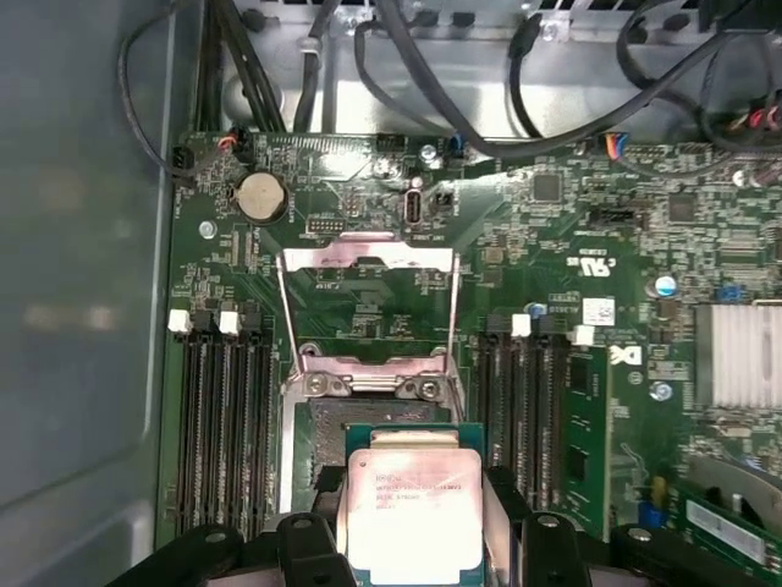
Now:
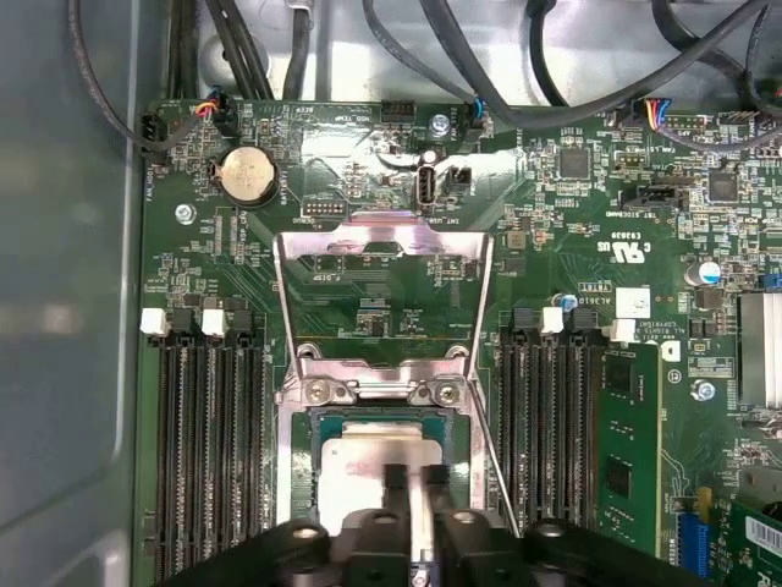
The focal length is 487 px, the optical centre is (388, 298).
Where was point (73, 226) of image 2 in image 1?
[116, 241]
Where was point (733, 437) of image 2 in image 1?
[688, 434]
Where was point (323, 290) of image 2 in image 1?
[324, 297]
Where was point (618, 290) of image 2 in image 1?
[585, 300]
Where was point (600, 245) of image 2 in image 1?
[569, 260]
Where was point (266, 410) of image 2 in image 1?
[273, 400]
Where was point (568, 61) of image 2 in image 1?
[546, 96]
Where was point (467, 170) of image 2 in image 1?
[449, 194]
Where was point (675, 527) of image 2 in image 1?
[635, 514]
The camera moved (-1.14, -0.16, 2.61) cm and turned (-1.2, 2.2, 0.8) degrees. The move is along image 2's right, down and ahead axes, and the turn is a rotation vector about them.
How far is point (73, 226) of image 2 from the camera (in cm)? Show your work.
Match in image 1: (116, 241)
Lens distortion: small
Without the rotation = (116, 241) rotated by (1.2, -2.2, -0.8) degrees = (89, 233)
Shift in x = 89 - 73 = 16 px
Pixels from centre = 89 - 388 = -299 px
Depth = (focal length × move right - pixels from centre × move ahead) / shift = (487 × (-1.14) - (-299) × 2.61) / 16 = (-555.18 - (-780.39)) / 16 = 225.21 / 16 = 14.1 cm
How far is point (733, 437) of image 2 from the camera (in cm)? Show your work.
Match in image 1: (688, 434)
Lens distortion: small
Without the rotation = (688, 434) rotated by (1.2, -2.2, -0.8) degrees = (663, 416)
Shift in x = 663 - 733 = -70 px
Pixels from centre = 663 - 388 = 275 px
Depth = (focal length × move right - pixels from centre × move ahead) / shift = (487 × (-1.14) - 275 × 2.61) / (-70) = (-555.18 - 717.75) / (-70) = -1272.93 / (-70) = 18.2 cm
